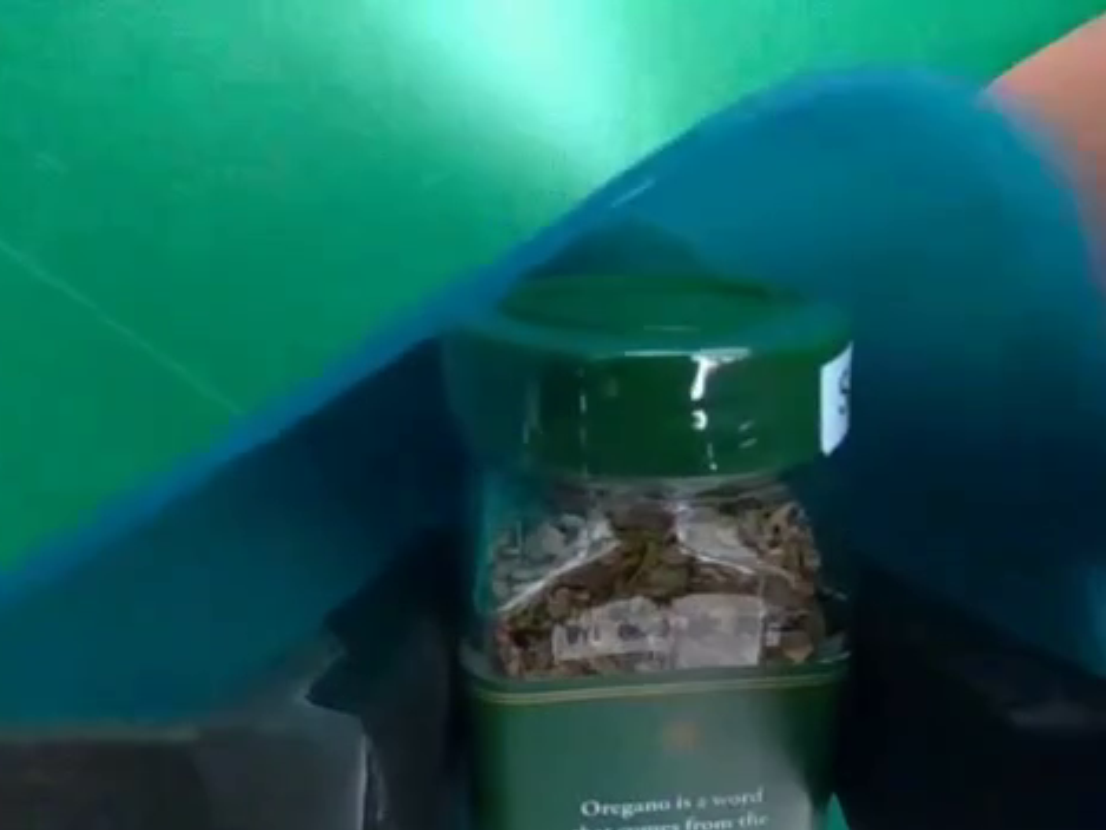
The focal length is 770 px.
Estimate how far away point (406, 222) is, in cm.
12.3
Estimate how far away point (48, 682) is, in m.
0.13
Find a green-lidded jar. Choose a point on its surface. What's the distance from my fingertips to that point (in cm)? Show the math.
Where the fingertips would meet: at (632, 560), depth ≈ 10.9 cm
Green-lidded jar: at (652, 387), depth ≈ 7.2 cm
Forward = object depth − fingertip depth = 7.2 − 10.9 = -3.7 cm
Right of the fingertips ≈ -0.2 cm
Down from the fingertips ≈ -2.2 cm
Total distance = √(forward² + right² + down²) = √((-3.7)² + (-0.2)² + (-2.2)²) = 4.3 cm
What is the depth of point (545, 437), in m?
0.08
